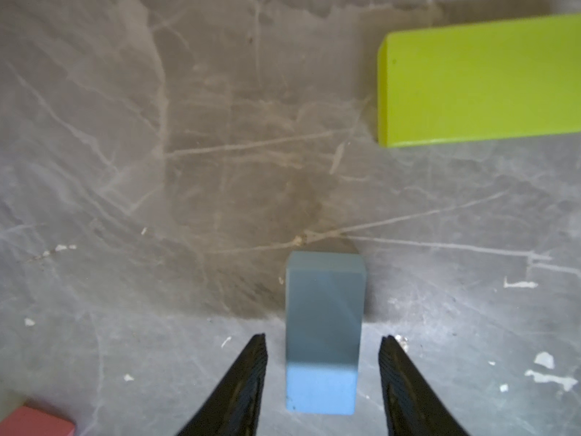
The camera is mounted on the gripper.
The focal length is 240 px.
How far from the tips of my gripper is the lime green block at (485, 80), in cm? Just the number.
Answer:
10.3
gripper axis vs the blue block at (325, 277): inside 1 cm? Return a boolean.
Answer:
False
From the gripper's perspective, how far above or below its aim is the pink block at (30, 421), in cm? Just the number. Count up as positive.
Answer:
-5.2
To get my fingers lined up with the pink block at (30, 421), which way and how far do I move sideways, in cm? Just the number. Count right as positive.
Answer:
-14.2
